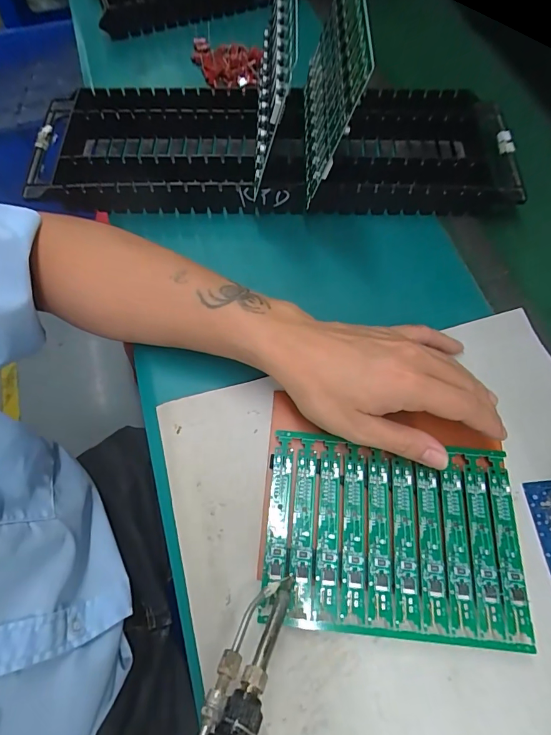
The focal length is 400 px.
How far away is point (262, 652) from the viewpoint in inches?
8.60

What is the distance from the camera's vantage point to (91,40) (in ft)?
1.604

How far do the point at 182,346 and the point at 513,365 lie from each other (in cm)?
26.4

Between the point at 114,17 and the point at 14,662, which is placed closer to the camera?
the point at 14,662

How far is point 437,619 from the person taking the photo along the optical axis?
247mm

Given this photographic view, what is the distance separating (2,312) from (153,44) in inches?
14.92

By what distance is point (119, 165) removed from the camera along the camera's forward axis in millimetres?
378

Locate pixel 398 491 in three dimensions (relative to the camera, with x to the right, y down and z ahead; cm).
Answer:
(8.6, 8.6, 28.1)

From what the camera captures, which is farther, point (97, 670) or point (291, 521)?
point (97, 670)

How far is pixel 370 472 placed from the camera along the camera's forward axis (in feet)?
0.937

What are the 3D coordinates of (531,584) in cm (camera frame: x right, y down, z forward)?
(17.1, 14.5, 27.0)

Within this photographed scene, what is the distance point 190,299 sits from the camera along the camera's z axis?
11.11 inches

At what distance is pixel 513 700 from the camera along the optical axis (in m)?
0.243

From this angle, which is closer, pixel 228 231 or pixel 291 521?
pixel 291 521

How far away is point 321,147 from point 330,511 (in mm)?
288

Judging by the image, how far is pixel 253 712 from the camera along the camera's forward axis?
0.642 ft

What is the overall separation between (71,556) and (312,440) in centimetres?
22.3

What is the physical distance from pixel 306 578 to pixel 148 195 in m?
0.340

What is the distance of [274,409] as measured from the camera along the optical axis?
312mm

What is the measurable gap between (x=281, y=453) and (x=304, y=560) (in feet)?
0.233

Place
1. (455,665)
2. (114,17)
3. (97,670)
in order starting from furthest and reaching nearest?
(114,17)
(97,670)
(455,665)

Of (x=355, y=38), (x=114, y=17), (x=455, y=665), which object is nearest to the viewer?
(x=455, y=665)

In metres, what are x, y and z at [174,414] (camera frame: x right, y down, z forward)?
(-0.077, 0.036, 0.309)
